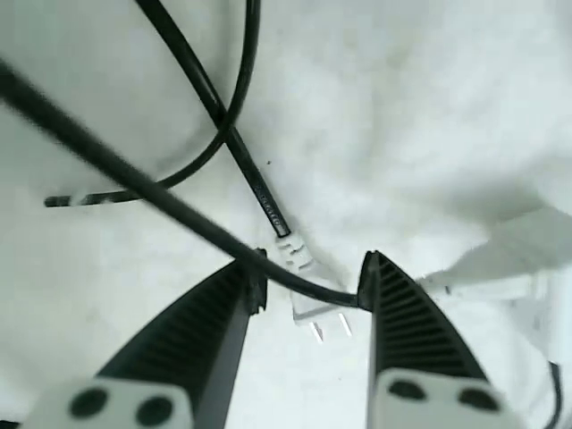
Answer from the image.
depth at point (x=339, y=209) (centimeters)	14.5
depth of the table seen at (x=429, y=107) (centimeters)	12.2
the table seen at (x=429, y=107) distance from point (x=517, y=244) (centimeters)	5.2
more distant: point (x=96, y=93) or point (x=358, y=330)	point (x=358, y=330)
dist point (x=339, y=209) to point (x=355, y=151) (centimeters)	2.3
lens-to-point (x=355, y=151) distance (centimeters)	13.2
point (x=394, y=402) depth estimate (centimeters)	7.2
closer to viewer point (x=229, y=352) vs point (x=517, y=244)	point (x=229, y=352)
